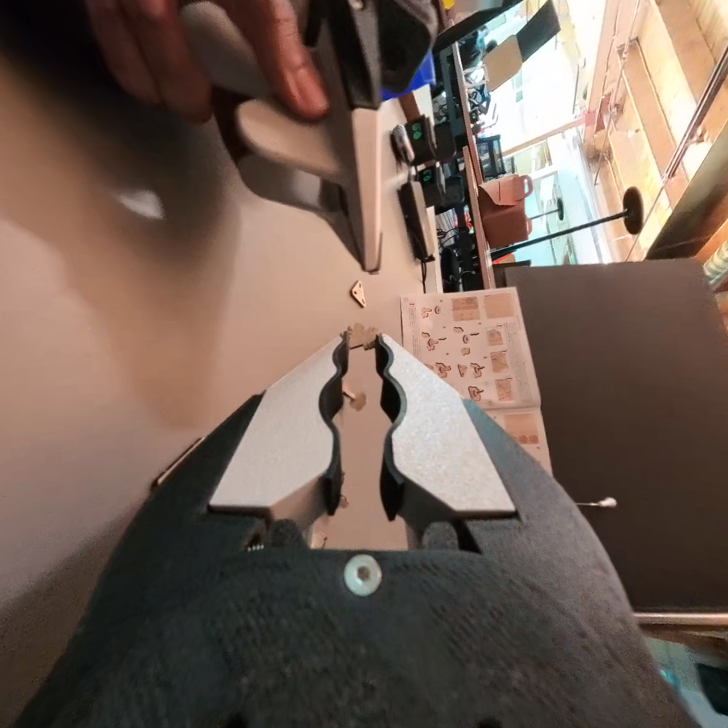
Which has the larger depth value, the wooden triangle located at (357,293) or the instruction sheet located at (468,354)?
The instruction sheet sits farther back.
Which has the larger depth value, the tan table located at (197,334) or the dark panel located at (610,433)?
The dark panel sits farther back.
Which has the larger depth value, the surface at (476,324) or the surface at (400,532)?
The surface at (476,324) sits farther back.
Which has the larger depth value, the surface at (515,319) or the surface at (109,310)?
The surface at (515,319) sits farther back.
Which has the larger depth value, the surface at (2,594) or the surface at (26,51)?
The surface at (26,51) sits farther back.
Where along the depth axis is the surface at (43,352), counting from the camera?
It's 10.6cm away.
